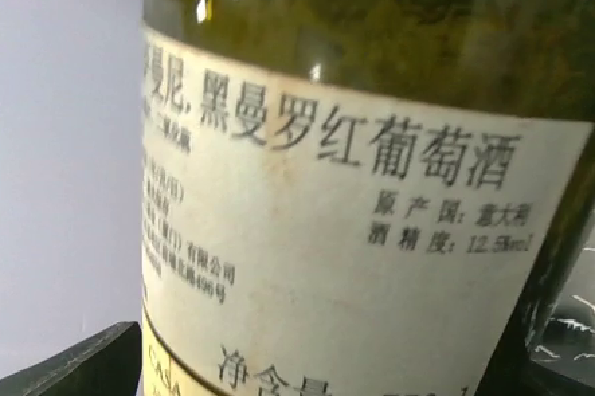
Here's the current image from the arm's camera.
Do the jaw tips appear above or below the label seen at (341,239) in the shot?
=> below
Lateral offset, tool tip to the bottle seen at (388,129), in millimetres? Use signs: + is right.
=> +12
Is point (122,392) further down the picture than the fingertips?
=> yes
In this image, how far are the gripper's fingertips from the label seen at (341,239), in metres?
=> 0.088
